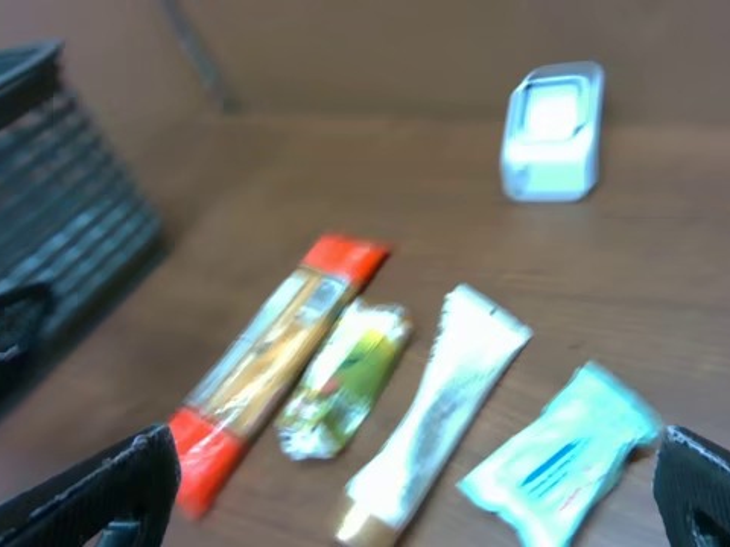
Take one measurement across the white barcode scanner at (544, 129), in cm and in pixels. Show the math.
True size ~ 9.8 cm
Opposite edges: (506, 127), (598, 134)
Size in pixels = sqrt((598 - 506)**2 + (134 - 127)**2) = 92 px
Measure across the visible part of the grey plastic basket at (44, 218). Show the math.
True size ~ 26.0 cm
Opposite edges: (45, 43), (45, 280)
Size in pixels = 280 - 43 = 237 px
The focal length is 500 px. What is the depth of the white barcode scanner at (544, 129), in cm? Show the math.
Distance = focal length * true size / size in pixels = 500 * 9.8 / 92 = 53.3 cm
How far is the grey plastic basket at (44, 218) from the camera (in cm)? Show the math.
Distance = focal length * true size / size in pixels = 500 * 26.0 / 237 = 54.9 cm
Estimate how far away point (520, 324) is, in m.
0.447
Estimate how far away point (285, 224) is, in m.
0.667
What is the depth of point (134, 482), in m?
0.080
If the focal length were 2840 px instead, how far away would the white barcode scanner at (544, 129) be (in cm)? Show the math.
Distance = focal length * true size / size in pixels = 2840 * 9.8 / 92 = 302.5 cm
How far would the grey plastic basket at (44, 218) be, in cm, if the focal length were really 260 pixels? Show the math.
Distance = focal length * true size / size in pixels = 260 * 26.0 / 237 = 28.5 cm
